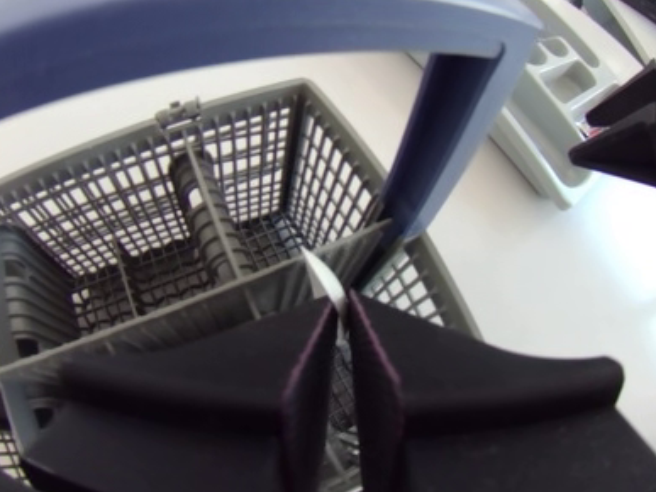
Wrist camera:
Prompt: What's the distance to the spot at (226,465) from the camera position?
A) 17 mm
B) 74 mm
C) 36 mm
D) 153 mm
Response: C

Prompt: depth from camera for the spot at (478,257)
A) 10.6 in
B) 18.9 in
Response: A

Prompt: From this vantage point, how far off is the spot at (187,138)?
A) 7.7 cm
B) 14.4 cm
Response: B

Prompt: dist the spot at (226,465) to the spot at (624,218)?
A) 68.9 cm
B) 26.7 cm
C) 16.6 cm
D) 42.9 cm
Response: D

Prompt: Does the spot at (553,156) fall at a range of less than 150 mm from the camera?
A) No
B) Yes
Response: A

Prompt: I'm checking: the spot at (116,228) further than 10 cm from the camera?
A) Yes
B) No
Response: A

